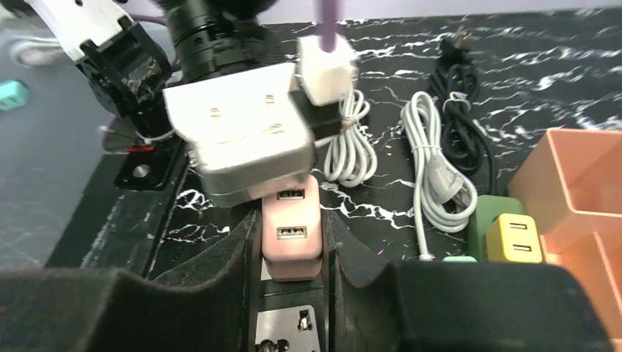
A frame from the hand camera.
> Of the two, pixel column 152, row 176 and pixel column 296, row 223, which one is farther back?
pixel column 152, row 176
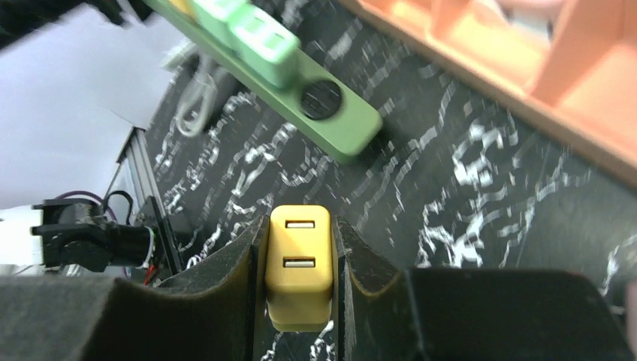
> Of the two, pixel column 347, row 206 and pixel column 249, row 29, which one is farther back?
pixel column 347, row 206
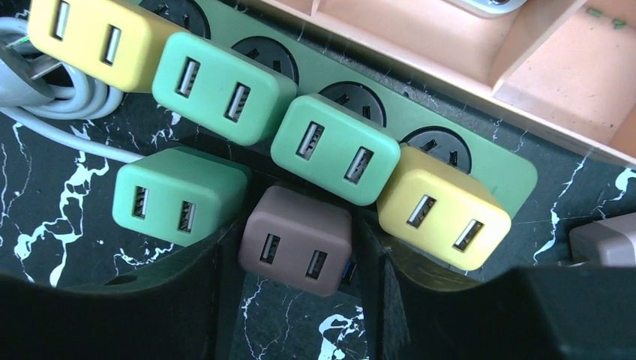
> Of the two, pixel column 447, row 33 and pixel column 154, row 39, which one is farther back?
pixel column 447, row 33
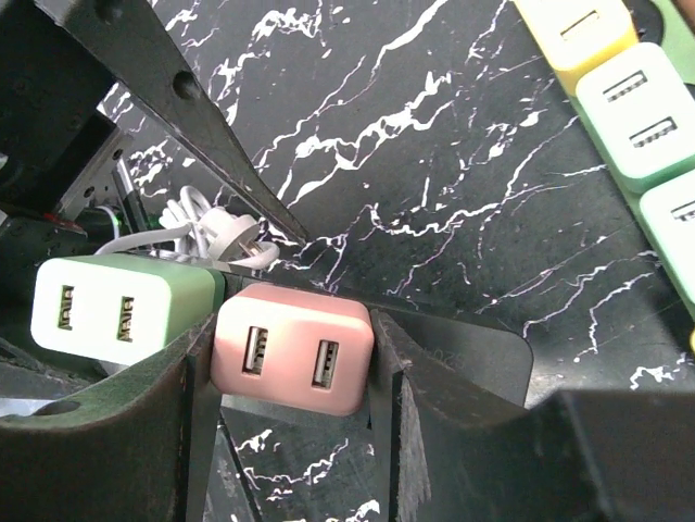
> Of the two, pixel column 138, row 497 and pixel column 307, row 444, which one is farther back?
pixel column 307, row 444
